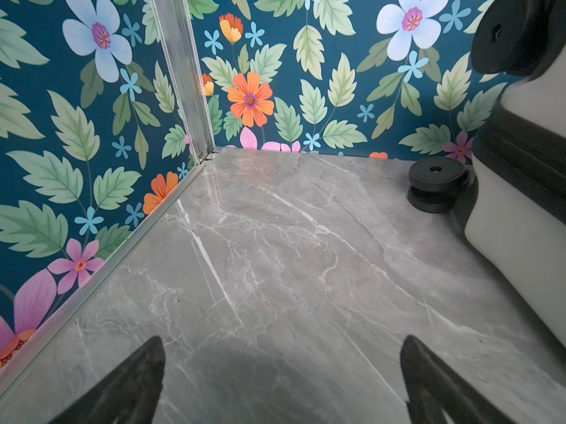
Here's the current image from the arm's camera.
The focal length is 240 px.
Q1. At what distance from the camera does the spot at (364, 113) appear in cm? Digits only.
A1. 40.4

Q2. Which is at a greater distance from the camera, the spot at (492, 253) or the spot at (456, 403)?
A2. spot at (492, 253)

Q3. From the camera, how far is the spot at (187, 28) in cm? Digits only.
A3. 40.4

